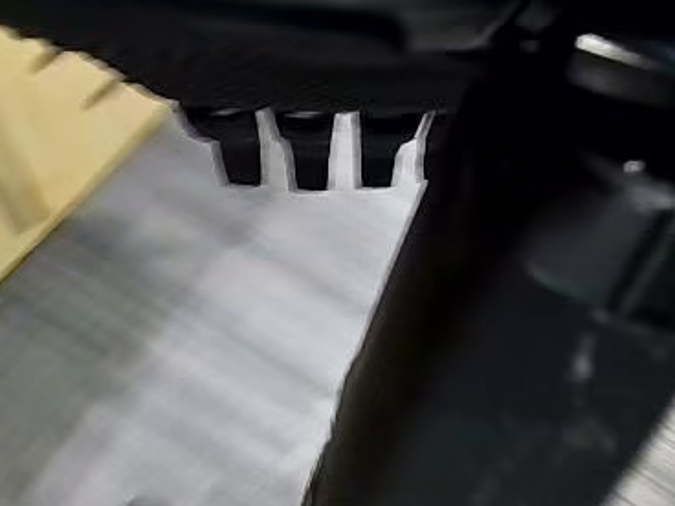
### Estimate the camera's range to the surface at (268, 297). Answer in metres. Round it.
About 0.76 metres

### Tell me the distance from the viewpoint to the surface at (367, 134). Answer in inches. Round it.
About 5 inches

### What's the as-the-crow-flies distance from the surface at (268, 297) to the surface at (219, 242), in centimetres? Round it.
About 10 centimetres

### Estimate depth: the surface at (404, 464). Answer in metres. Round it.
About 0.07 metres

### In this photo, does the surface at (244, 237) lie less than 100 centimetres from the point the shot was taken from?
Yes

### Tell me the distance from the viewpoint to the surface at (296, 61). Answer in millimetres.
About 62 millimetres

